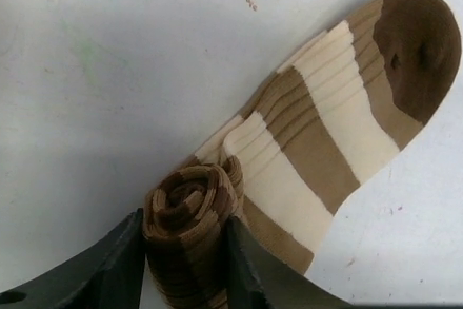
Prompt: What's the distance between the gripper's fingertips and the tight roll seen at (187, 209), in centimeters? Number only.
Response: 2

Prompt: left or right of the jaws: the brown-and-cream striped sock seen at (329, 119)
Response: right

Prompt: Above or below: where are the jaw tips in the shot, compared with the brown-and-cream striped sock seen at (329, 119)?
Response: below

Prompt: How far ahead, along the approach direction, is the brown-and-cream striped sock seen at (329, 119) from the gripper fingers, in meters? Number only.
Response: 0.05

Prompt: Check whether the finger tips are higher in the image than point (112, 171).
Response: no

